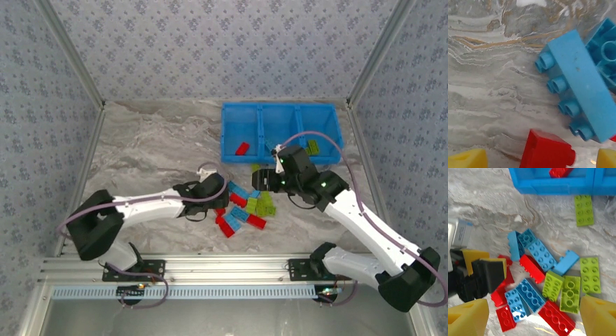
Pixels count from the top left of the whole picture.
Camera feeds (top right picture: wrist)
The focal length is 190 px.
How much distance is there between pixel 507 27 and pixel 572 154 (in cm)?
9.2

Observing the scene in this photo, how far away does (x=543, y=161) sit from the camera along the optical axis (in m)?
0.097

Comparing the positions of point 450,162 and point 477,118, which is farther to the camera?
point 477,118

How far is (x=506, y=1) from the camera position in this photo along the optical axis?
134 millimetres

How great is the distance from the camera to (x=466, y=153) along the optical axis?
0.273 feet

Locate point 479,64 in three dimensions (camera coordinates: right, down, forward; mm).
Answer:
(-35, -13, 127)

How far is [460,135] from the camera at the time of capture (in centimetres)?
12.2

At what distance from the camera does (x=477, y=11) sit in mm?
130

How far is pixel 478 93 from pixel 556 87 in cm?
5.2

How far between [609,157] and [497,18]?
11.0cm

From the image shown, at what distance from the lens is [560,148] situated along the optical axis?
98 mm

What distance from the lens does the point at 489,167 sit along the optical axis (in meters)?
0.122

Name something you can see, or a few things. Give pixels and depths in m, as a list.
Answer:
- table (455, 69): 0.125 m
- red brick (546, 163): 0.097 m

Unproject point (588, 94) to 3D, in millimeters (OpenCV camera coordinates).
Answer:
(31, 6, 103)

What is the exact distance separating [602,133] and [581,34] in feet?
0.242

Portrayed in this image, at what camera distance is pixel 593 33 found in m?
0.116

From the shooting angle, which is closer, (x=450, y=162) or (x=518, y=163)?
(x=450, y=162)

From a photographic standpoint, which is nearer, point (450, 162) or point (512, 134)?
point (450, 162)
